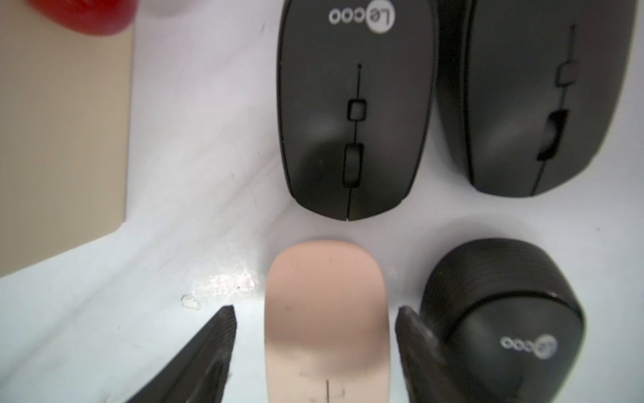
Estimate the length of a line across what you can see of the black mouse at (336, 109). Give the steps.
Physical size ≈ 5.6 cm
Edges: (278, 109), (429, 109)
Apparent size = 429 - 278 = 151 px
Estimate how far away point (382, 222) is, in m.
0.112
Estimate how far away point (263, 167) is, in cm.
11.1
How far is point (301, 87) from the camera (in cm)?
8.0
